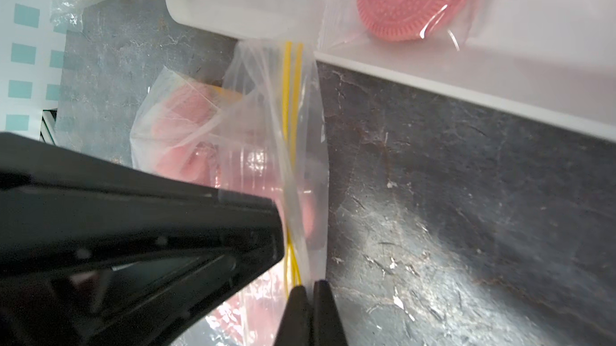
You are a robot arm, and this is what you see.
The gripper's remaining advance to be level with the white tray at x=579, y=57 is 1.2 inches.
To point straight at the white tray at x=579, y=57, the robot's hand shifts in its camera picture up.
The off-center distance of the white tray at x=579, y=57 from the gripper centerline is 3.3 inches right.
